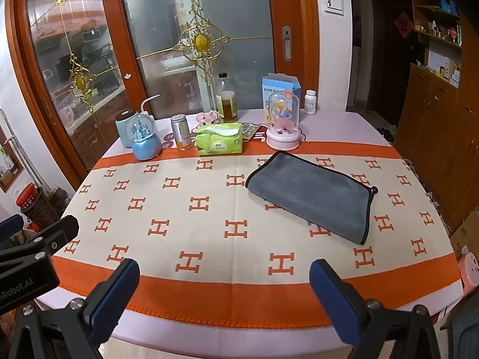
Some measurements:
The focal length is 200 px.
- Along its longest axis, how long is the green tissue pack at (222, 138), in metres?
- 0.138 m, roughly.
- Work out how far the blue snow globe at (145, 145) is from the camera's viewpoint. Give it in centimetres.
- Around 61.5 cm.
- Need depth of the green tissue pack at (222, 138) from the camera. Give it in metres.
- Roughly 0.568 m.
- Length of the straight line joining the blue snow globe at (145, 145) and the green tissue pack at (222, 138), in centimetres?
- My estimate is 26.0 cm.
